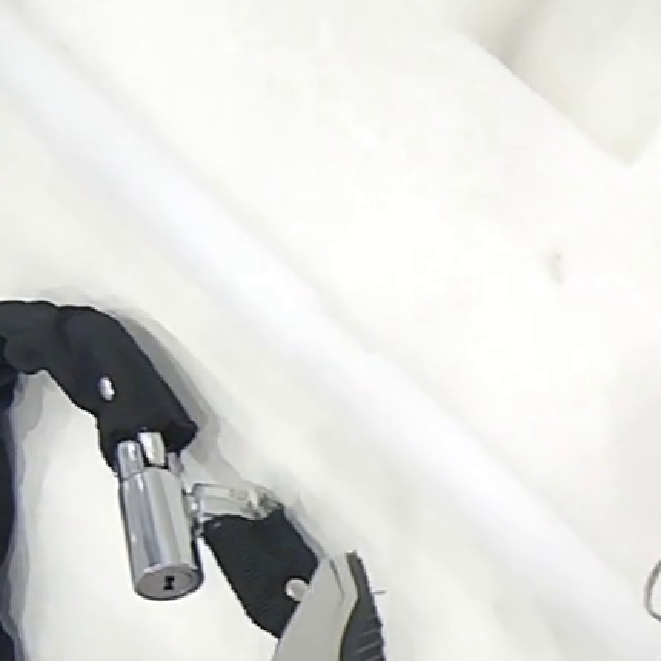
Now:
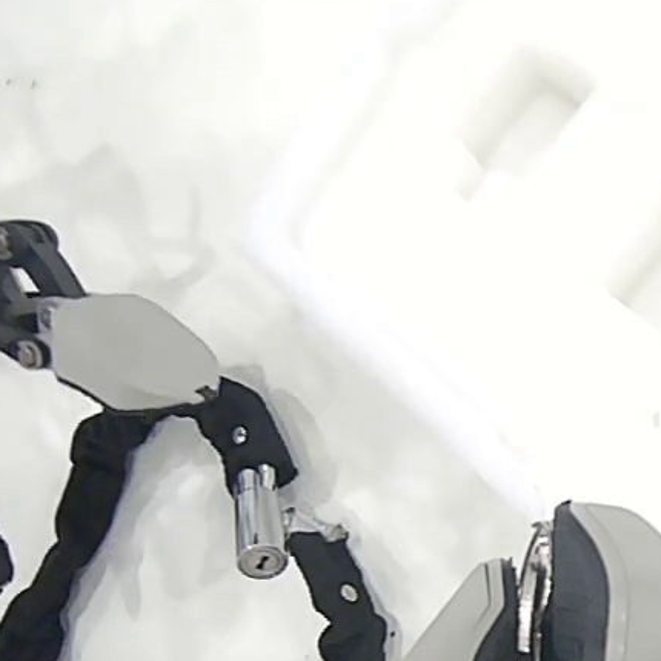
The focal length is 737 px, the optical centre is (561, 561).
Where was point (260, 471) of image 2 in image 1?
[142, 442]
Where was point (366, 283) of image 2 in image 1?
[189, 144]
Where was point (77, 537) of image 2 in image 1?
out of view
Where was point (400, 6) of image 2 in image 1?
out of view
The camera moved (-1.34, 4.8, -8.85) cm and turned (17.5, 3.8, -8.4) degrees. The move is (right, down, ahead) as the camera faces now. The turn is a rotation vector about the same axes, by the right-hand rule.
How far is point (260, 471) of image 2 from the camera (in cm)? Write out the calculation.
In image 1: (142, 442)
Lens distortion: small
Without the rotation = (142, 442) rotated by (-17.5, -3.8, 8.4) degrees = (88, 602)
Parallax in x = 88 − 260 = -172 px
Pixels from centre = 88 − 561 = -473 px
Depth = (focal length × move right − pixels from centre × move ahead) / parallax = (737 × (-1.34) − (-473) × (-8.85)) / (-172) = (-987.58 − 4186.05) / (-172) = -5173.63 / (-172) = 30.1 cm
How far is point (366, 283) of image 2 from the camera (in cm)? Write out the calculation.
In image 1: (189, 144)
Lens distortion: too large to triangulate
Depth ≈ 27.0 cm
